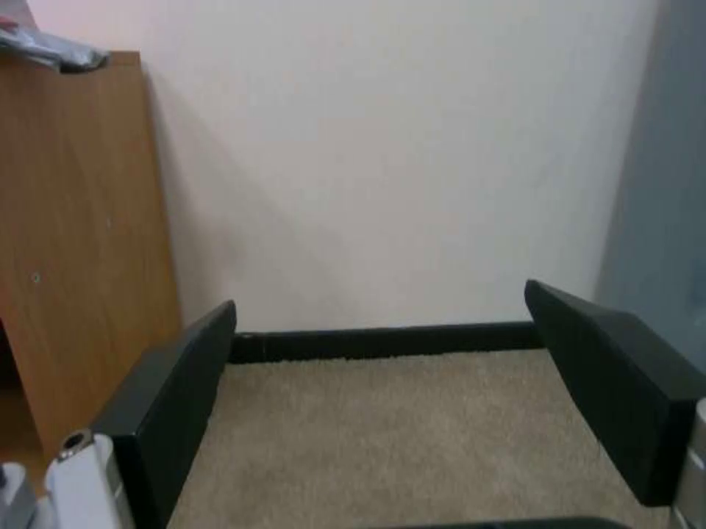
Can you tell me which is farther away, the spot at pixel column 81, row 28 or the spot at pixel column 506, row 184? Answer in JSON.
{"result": "spot at pixel column 506, row 184"}
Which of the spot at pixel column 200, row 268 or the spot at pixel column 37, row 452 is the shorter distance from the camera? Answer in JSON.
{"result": "spot at pixel column 37, row 452"}
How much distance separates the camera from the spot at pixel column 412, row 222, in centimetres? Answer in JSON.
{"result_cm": 68.7}
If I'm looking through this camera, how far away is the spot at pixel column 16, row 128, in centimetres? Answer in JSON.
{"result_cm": 32.8}
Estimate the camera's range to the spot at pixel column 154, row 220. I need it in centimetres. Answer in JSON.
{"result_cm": 57.9}
